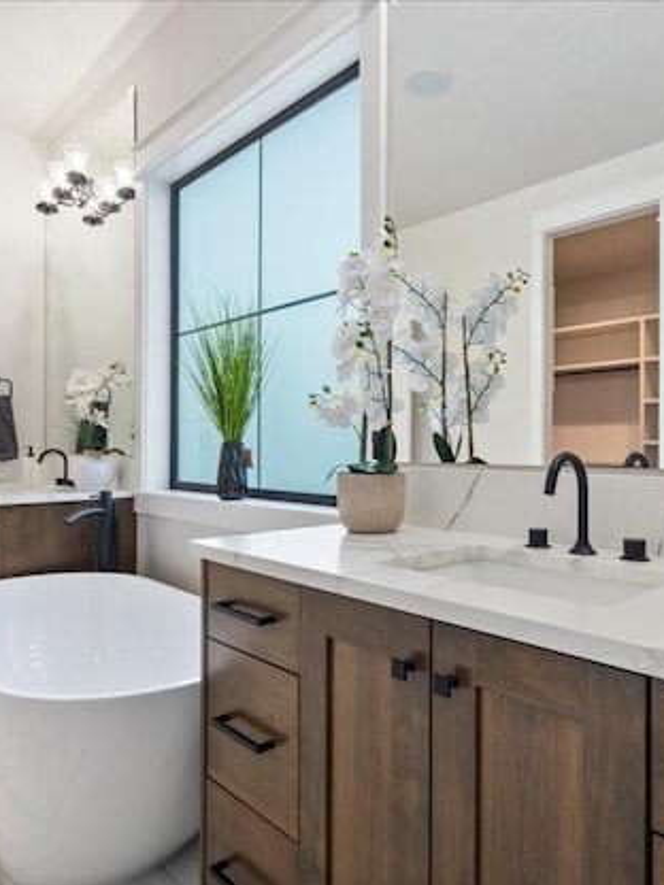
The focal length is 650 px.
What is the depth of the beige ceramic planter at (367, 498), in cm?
150.9
